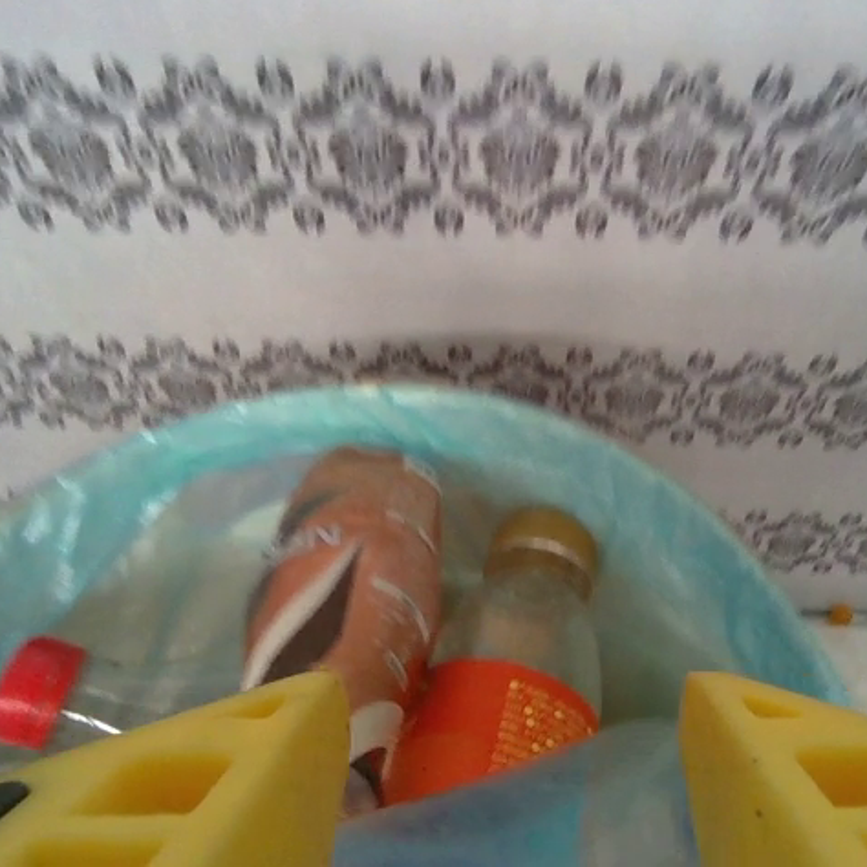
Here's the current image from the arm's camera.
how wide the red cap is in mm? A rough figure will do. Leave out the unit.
19
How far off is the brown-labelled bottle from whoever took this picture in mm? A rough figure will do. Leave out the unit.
196
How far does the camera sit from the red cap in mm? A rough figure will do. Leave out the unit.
201
